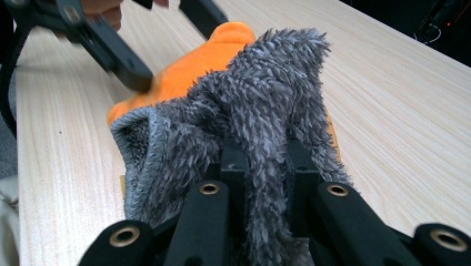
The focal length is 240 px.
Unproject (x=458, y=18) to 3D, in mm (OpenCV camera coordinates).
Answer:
(1256, -647, 1358)

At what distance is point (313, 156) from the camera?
9.9 cm

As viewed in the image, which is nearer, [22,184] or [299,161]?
[299,161]

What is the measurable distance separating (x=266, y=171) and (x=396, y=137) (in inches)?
9.73

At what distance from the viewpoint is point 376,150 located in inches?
9.56

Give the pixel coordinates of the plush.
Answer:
(194, 61)

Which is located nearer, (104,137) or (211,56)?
(211,56)

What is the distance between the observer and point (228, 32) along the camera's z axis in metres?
0.150

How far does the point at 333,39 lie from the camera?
1.338ft

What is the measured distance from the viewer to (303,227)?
76 millimetres

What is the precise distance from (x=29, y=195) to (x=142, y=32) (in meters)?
0.264

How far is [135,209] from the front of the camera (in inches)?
3.68

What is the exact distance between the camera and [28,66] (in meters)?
0.274

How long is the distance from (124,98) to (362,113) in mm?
267

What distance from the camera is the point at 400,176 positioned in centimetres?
22.5

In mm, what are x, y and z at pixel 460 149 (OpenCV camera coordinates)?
(243, 18, 258)

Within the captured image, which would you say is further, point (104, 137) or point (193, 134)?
point (104, 137)

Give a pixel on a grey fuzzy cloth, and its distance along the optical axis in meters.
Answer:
(261, 105), 0.086 meters

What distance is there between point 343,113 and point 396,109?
0.074 metres
